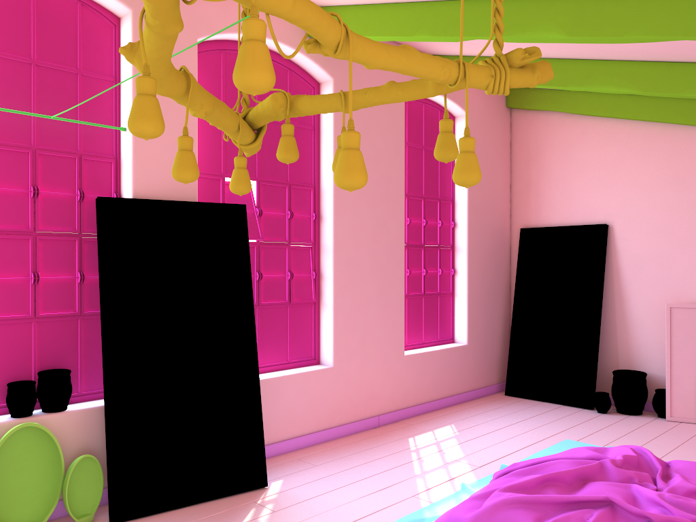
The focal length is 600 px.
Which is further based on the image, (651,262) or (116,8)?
(651,262)

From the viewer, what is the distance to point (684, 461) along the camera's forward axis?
401 cm

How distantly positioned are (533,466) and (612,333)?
3883 mm

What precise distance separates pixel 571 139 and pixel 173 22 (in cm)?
690

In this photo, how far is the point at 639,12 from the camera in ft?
11.7

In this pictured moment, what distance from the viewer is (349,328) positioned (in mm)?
6063

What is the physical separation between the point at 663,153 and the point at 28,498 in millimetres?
7007

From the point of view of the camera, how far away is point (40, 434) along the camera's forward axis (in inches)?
153

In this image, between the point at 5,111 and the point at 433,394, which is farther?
the point at 433,394

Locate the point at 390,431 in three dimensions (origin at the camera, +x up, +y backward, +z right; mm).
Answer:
(-1677, -6188, 436)

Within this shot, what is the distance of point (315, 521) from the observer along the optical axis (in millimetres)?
4020

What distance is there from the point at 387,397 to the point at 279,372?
56.1 inches

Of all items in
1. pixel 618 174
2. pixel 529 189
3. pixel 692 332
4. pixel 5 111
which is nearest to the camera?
pixel 5 111

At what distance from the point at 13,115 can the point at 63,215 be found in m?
0.74

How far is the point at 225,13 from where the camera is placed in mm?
5013

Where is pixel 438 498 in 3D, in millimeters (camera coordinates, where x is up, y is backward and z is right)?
(-1689, -4415, 660)

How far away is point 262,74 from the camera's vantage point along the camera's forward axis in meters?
1.40

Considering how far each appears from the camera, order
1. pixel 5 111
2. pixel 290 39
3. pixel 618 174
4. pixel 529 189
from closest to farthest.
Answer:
1. pixel 5 111
2. pixel 290 39
3. pixel 618 174
4. pixel 529 189

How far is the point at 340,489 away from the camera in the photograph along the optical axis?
459 centimetres

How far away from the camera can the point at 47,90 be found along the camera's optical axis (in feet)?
13.9

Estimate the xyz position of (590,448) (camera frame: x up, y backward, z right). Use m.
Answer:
(-1.29, -4.30, 1.73)

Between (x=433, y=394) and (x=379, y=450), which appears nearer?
(x=379, y=450)

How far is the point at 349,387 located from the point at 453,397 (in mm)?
1786
